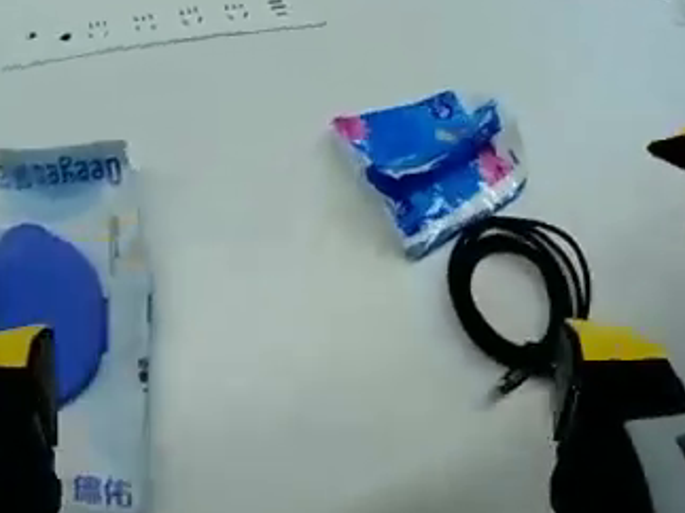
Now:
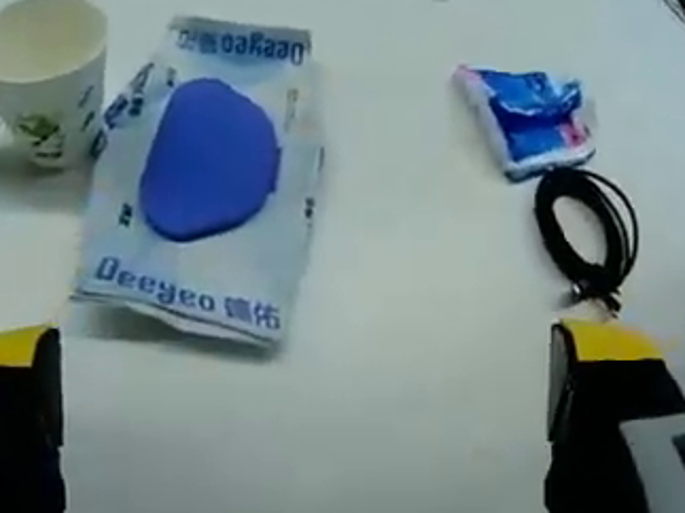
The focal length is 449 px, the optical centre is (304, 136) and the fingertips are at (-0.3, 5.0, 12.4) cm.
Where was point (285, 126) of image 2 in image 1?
[110, 267]
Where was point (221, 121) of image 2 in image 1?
[43, 274]
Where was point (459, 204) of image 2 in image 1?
[343, 303]
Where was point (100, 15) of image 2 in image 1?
out of view
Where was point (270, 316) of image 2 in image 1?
[122, 493]
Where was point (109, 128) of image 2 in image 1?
out of view
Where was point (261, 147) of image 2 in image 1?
[87, 299]
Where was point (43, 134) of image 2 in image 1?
out of view
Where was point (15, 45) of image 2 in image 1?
out of view
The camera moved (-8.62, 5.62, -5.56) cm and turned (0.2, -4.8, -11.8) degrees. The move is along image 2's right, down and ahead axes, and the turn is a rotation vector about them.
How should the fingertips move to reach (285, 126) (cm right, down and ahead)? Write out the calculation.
Match in image 1: (110, 267)
Lens distortion: too large to triangulate
Estimated depth ≈ 28.2 cm
Right of the camera = (x − centre x) × depth / focal length = (285 − 304) × 28.2 / 449 = -1.2 cm
Down from the camera = (y − centre y) × depth / focal length = (126 − 136) × 28.2 / 449 = -0.6 cm
Offset = (right, down, depth) − fingertips = (-1.2, -0.6, 28.2) − (-0.3, 5.0, 12.4) = (-0.9, -5.6, 15.8) cm
Between the fingers? no
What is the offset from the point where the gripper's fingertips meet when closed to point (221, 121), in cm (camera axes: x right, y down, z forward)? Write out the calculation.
Match in image 1: (43, 274)
Lens distortion: too large to triangulate
Estimated depth ≈ 26.8 cm
Right of the camera = (x − centre x) × depth / focal length = (221 − 304) × 26.8 / 449 = -5.0 cm
Down from the camera = (y − centre y) × depth / focal length = (121 − 136) × 26.8 / 449 = -0.9 cm
Offset = (right, down, depth) − fingertips = (-5.0, -0.9, 26.8) − (-0.3, 5.0, 12.4) = (-4.7, -5.9, 14.4) cm
Between the fingers? no
